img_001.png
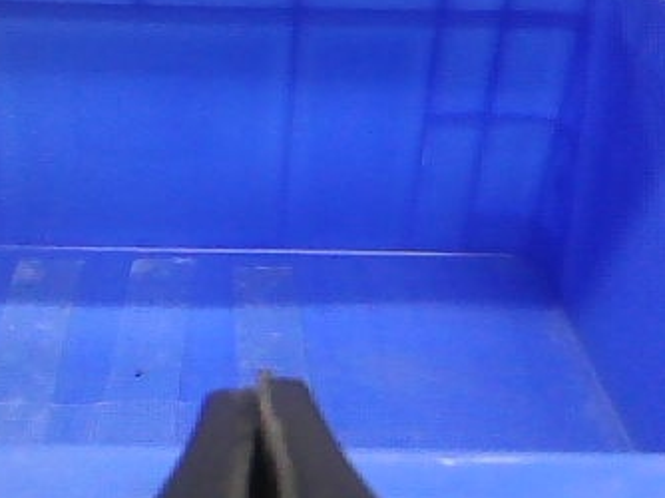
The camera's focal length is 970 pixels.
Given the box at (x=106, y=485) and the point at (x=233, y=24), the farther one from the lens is the point at (x=233, y=24).
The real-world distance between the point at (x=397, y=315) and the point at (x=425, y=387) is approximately 4.6 centimetres.
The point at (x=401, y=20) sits 41.4 centimetres from the camera.
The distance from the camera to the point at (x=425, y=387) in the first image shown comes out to 40.3 centimetres.
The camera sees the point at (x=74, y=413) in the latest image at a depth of 36.8 centimetres.
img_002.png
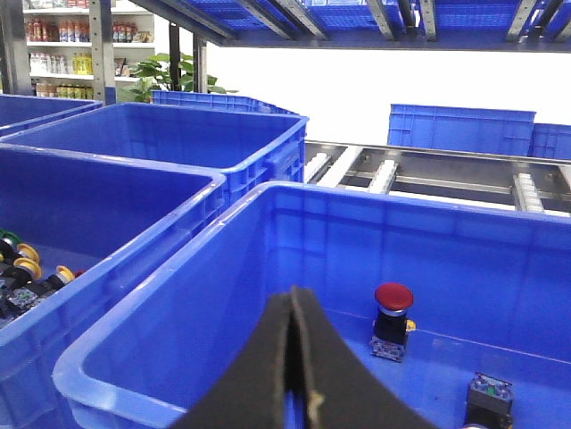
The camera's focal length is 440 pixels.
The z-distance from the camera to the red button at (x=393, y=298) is 42.0 centimetres.
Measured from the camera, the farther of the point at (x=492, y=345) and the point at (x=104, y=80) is the point at (x=104, y=80).
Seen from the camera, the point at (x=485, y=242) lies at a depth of 41.5 centimetres.
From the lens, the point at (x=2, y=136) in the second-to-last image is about 42.1 centimetres away.
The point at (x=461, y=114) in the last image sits 103.8 centimetres from the camera.
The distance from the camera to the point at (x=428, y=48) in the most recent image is 125.3 centimetres.
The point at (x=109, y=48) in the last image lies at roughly 113.6 centimetres from the camera.
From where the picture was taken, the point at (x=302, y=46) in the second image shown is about 139.3 centimetres away.
